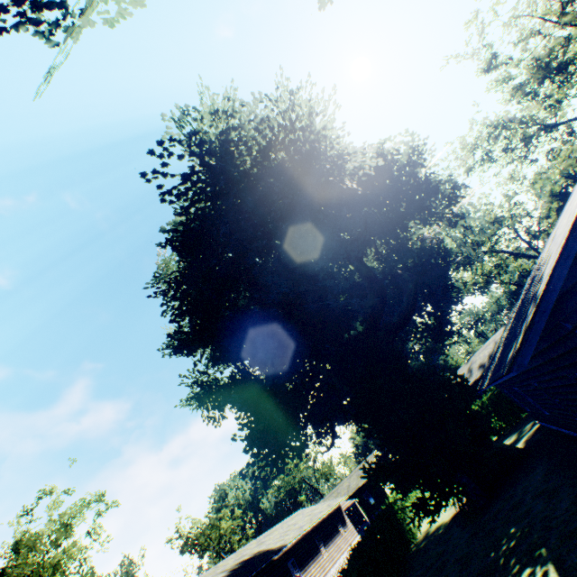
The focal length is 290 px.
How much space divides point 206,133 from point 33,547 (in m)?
30.5

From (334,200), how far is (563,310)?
1175cm

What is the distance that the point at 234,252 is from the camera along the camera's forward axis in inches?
742

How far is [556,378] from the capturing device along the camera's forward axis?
7.98 meters

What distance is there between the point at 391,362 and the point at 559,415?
764 centimetres

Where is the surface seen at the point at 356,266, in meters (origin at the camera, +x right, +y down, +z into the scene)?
(4.43, -1.44, 18.78)

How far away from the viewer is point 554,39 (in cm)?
2373

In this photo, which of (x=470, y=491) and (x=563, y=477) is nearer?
(x=563, y=477)

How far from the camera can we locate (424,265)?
2488cm

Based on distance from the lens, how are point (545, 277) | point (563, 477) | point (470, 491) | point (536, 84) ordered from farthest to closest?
point (536, 84) > point (470, 491) > point (563, 477) > point (545, 277)

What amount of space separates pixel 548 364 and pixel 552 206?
3938cm

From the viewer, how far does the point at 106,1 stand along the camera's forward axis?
645 cm

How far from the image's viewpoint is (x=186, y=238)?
645 inches

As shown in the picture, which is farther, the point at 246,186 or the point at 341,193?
the point at 341,193

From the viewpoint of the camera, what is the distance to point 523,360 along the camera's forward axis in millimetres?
4777

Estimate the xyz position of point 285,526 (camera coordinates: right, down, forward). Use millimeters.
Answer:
(-318, 24061, 29109)

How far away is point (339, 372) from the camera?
1911cm

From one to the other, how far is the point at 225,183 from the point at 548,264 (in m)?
13.3

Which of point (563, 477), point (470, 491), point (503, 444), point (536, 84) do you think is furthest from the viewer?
point (536, 84)

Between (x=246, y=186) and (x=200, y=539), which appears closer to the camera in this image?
(x=246, y=186)

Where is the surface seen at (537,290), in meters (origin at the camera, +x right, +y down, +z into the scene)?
(5.01, 0.05, 5.79)

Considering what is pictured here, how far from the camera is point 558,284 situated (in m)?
4.86

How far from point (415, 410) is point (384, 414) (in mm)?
1771
